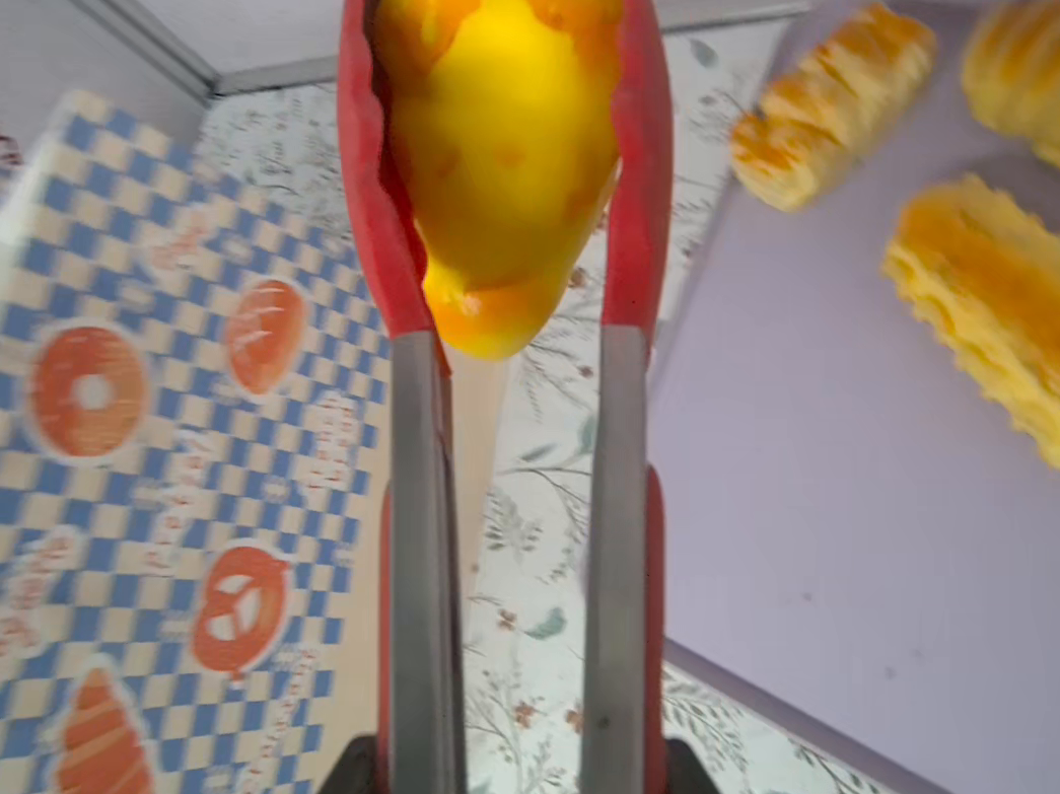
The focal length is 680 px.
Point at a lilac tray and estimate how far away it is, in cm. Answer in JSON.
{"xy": [990, 623], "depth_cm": 30.4}
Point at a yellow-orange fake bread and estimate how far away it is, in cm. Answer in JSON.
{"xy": [1051, 332], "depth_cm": 28.1}
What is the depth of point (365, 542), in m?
0.360
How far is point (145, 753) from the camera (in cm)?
26.8
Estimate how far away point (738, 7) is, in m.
0.468
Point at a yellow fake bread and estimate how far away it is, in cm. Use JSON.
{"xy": [835, 103], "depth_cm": 35.9}
